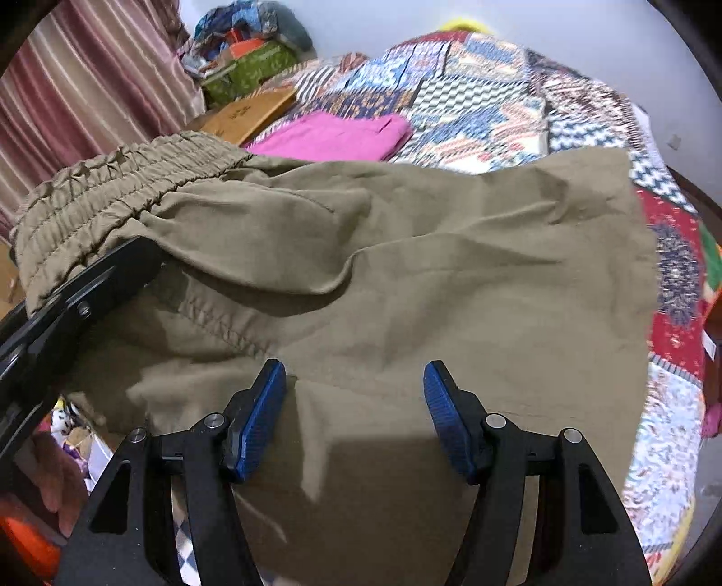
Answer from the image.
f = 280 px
1. closer to camera: the spot at 235,107 or the pants at 406,270? Answer in a sentence.
The pants at 406,270 sit closer.
2. What distance separates the spot at 206,203 from the camera in cm? Tell me briefly.
Around 11.9cm.
3. Depth reading at the spot at 508,281 in cm? Tell me briefly.
14.2cm.
4. Estimate how far from the lens the spot at 474,450 is. (in cm) Answer in a sentence.
It's about 6.3cm away.
